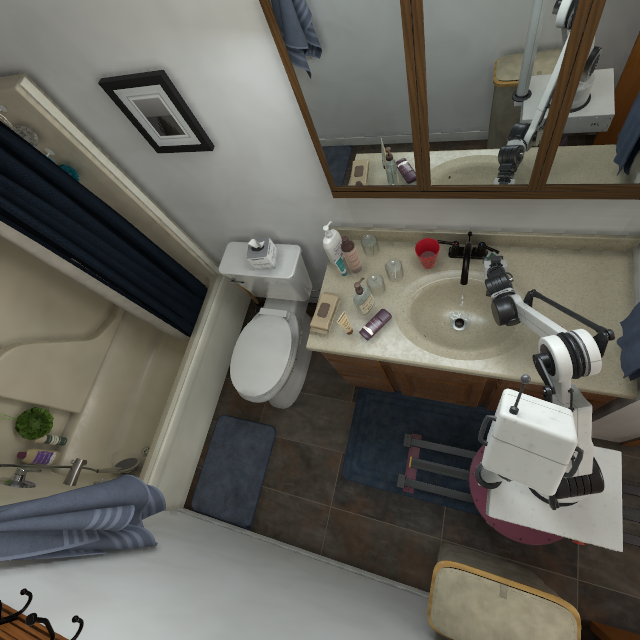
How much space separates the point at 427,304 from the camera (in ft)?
5.707

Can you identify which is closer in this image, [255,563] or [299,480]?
[255,563]

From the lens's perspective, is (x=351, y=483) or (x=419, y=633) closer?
(x=419, y=633)

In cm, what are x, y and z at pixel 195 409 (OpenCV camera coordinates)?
(-79.2, 56.9, 248.6)

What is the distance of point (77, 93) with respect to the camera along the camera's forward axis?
1.446 m

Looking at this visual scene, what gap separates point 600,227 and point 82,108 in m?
2.019

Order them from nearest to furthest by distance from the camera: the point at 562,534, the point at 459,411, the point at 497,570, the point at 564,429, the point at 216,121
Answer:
1. the point at 564,429
2. the point at 562,534
3. the point at 216,121
4. the point at 497,570
5. the point at 459,411

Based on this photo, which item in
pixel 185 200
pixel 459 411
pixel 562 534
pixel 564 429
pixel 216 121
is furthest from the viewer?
pixel 459 411

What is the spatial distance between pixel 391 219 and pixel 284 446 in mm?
1537

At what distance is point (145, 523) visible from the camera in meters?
1.948

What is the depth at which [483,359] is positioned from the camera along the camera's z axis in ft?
4.940

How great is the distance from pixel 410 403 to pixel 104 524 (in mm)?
1630

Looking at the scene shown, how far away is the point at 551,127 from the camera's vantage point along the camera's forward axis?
108.9 cm

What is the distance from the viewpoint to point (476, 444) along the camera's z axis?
84.38 inches

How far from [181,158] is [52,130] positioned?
494 mm

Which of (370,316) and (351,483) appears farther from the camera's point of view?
(351,483)

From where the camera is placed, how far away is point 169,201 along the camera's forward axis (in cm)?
200.0

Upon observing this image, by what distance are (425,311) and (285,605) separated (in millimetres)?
1248

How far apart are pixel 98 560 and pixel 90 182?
1.600 m

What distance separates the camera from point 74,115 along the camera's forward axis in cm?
156.2

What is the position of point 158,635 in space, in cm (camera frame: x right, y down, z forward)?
(-40.1, 78.3, 96.9)

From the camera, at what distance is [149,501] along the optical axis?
1555mm

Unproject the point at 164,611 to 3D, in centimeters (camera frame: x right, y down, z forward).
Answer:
(-43.7, 82.0, 109.9)
